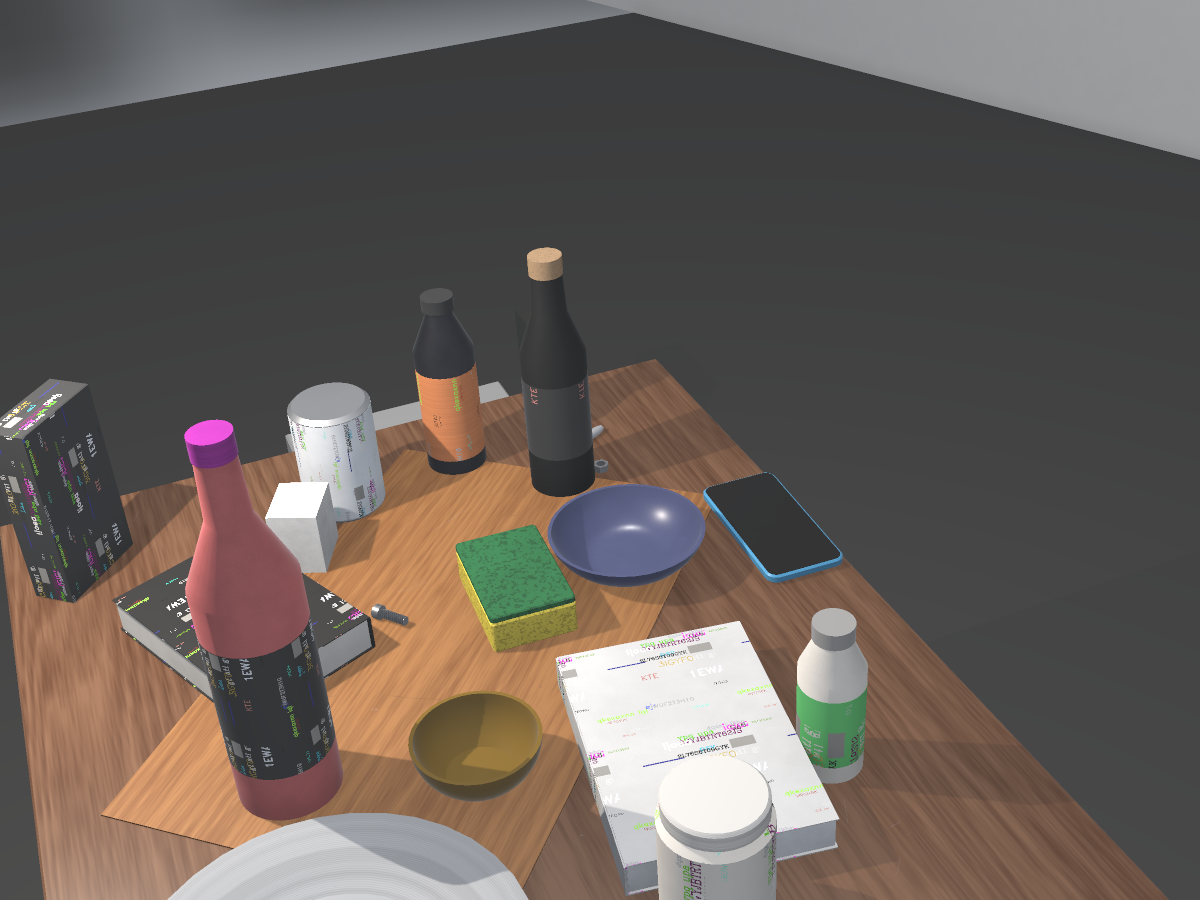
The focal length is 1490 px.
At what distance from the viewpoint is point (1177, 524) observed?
2.858 metres

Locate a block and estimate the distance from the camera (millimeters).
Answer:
(305, 523), 1271 millimeters

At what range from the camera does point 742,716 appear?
107.7 cm

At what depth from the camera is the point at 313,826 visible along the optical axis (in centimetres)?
102.1

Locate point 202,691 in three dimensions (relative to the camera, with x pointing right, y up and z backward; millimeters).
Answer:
(-313, -190, -1175)

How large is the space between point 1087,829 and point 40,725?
77.9 centimetres

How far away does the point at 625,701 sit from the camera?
1098mm

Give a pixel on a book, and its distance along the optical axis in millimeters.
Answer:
(679, 720), 1078 millimeters

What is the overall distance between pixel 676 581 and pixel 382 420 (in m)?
1.601

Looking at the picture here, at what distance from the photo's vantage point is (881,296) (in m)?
3.720

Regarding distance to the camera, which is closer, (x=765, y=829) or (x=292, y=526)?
(x=765, y=829)

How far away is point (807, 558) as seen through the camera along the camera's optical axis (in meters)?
1.263

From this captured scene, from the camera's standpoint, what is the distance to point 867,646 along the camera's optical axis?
3.864 ft

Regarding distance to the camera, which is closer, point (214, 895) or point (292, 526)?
point (214, 895)

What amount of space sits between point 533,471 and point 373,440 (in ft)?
0.491

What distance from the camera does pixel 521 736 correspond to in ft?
3.576

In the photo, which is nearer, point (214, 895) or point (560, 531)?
point (214, 895)

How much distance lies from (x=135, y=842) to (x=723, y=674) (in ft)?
1.437

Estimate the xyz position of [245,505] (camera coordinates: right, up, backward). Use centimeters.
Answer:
(-22.5, -3.5, -94.8)
